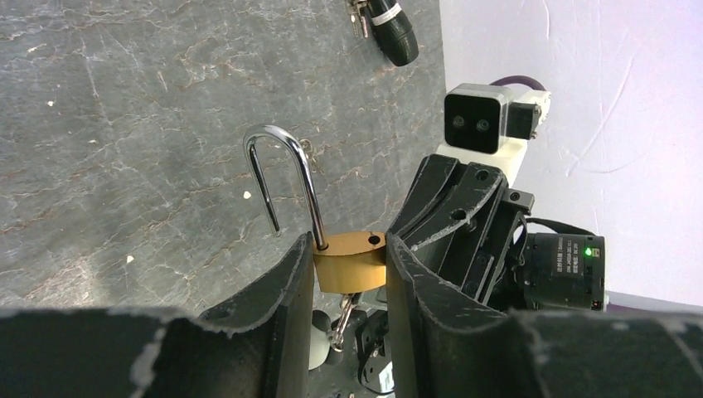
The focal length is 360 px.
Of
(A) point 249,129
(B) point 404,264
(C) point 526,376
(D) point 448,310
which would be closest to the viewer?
(C) point 526,376

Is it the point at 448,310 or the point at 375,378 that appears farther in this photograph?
the point at 375,378

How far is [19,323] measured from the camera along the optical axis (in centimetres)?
3.3

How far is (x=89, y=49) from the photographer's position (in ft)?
0.675

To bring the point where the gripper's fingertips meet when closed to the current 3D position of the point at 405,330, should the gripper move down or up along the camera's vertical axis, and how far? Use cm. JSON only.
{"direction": "down", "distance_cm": 1.8}

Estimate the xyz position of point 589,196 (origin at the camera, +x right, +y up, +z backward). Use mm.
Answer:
(391, 6, -599)

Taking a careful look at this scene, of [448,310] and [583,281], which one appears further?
[583,281]

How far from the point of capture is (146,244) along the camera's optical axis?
230 millimetres

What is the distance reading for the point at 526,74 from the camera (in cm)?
61.6

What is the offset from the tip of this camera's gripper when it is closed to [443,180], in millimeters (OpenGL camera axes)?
(56, 31, -79)

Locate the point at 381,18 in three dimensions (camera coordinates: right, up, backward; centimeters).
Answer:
(2.9, 21.6, -42.4)

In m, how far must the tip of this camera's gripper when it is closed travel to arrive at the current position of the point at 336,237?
0.010

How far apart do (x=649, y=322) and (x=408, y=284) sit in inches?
2.53

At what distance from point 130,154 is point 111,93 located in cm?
3.7

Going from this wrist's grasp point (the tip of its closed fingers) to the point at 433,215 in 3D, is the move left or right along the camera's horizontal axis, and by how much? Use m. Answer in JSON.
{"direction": "right", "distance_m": 0.046}

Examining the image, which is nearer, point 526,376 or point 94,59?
point 526,376

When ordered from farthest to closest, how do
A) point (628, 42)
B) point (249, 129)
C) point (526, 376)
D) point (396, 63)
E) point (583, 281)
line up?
point (628, 42) > point (396, 63) > point (249, 129) > point (583, 281) > point (526, 376)

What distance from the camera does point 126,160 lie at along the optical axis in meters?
0.221

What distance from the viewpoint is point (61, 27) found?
19.5cm

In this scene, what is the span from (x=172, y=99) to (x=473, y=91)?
0.207 metres

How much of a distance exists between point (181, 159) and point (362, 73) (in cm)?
25.5

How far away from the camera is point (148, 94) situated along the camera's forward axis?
0.761 feet

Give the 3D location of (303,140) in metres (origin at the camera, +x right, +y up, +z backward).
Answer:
(-0.052, 0.057, -0.343)

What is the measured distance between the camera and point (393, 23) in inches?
16.80

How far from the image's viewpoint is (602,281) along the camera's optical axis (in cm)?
24.4

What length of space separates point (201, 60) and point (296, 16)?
122mm

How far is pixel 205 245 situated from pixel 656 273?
0.672 m
